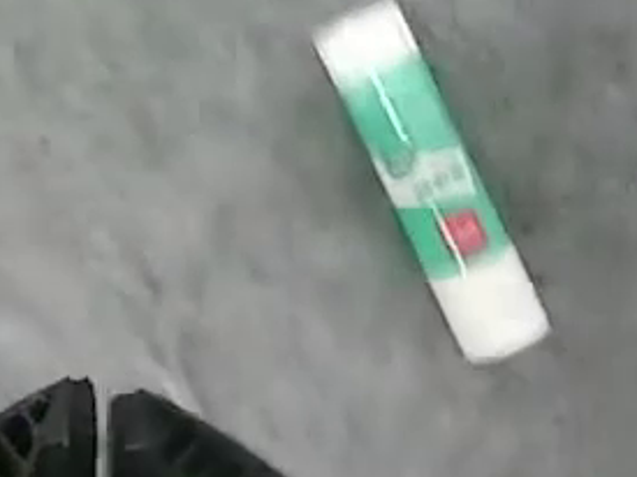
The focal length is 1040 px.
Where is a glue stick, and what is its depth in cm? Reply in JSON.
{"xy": [482, 290], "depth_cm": 23.1}
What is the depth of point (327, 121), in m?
0.247
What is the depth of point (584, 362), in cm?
25.0
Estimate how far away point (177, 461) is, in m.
0.118
